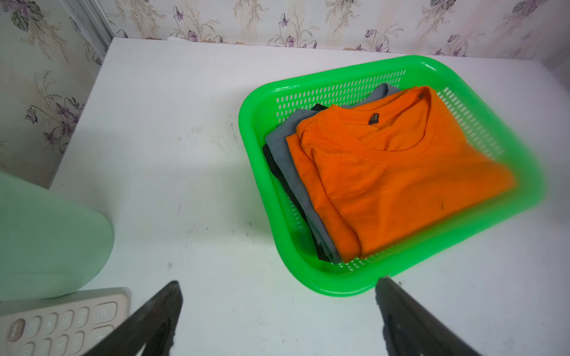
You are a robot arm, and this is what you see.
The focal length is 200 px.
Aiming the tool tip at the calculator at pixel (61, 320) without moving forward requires 24 centimeters to the left and 14 centimeters down.
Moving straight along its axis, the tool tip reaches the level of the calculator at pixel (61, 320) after 7 centimeters.
